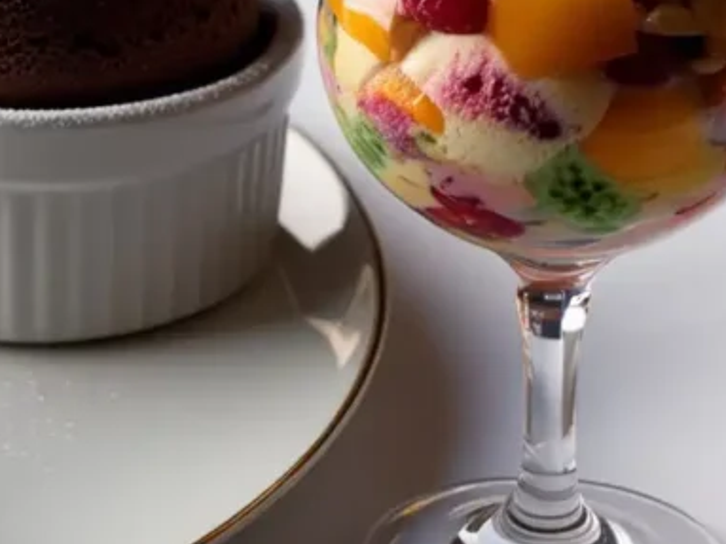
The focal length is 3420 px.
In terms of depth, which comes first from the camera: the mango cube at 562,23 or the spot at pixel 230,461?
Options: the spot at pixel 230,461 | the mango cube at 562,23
the mango cube at 562,23
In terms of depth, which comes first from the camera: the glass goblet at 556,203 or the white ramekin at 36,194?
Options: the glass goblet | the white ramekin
the glass goblet
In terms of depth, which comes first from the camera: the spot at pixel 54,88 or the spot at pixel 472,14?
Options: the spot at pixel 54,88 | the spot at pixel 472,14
the spot at pixel 472,14
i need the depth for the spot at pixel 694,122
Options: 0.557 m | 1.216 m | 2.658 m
0.557 m
